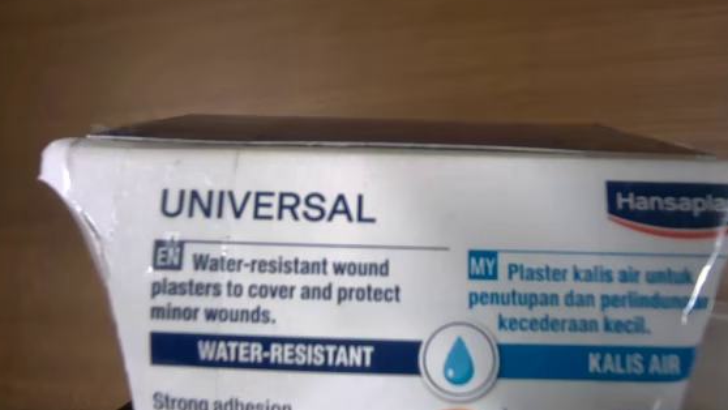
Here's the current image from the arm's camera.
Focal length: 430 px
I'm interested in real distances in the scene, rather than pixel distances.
the spot at pixel (424, 12)–the spot at pixel (701, 131) distance	18.4 cm.
lens-to-spot at pixel (701, 131) distance	23.8 cm.
dist the spot at pixel (219, 385) to the spot at pixel (638, 77)	28.5 cm.
the spot at pixel (219, 385) camera depth	6.1 cm.
farthest of the spot at pixel (669, 137) and the spot at pixel (212, 30)	The spot at pixel (212, 30).
the spot at pixel (103, 21) camera distance	31.4 cm.
